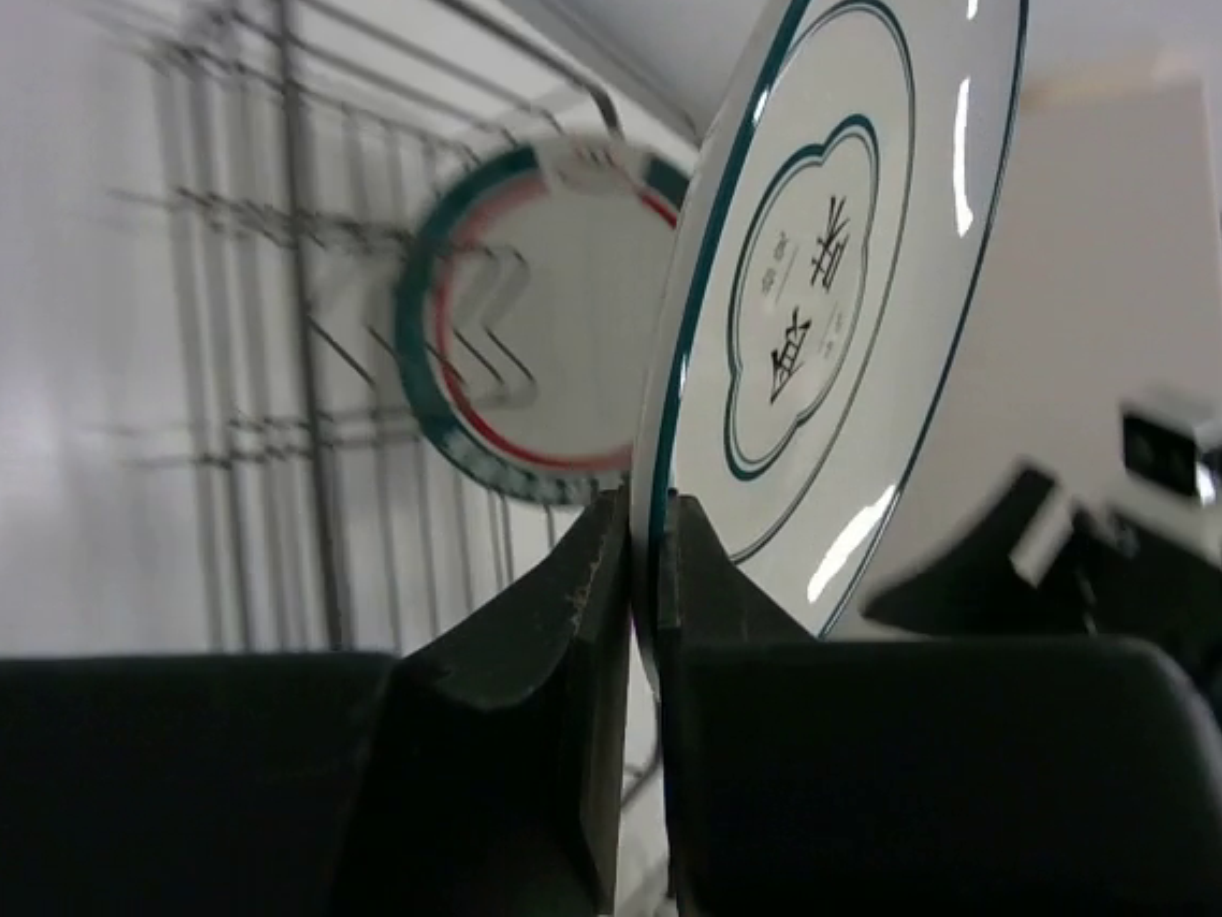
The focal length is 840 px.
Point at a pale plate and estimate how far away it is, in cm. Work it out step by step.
Pixel: (535, 267)
Endpoints: (489, 488), (561, 137)
Apparent size = √((561 − 489)² + (488 − 137)²) = 358 px
Actual size ≈ 19.2 cm
Distance from the camera = focal length × actual size ÷ apparent size = 840 × 19.2 ÷ 358 = 45.1 cm
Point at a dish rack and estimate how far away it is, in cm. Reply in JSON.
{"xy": [336, 84], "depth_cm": 44.8}
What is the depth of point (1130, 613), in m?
0.341
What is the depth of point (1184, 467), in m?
0.366
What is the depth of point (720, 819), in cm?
3.2
